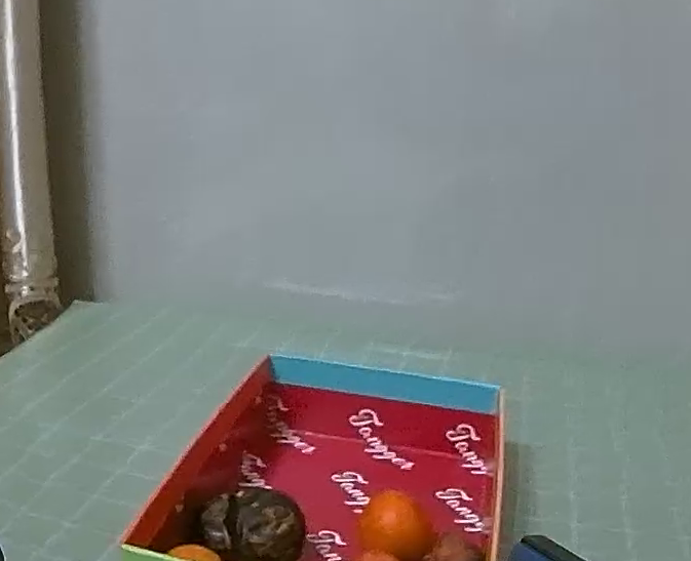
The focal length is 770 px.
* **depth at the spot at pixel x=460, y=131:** 73 centimetres
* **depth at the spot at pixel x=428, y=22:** 71 centimetres
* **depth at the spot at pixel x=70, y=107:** 83 centimetres
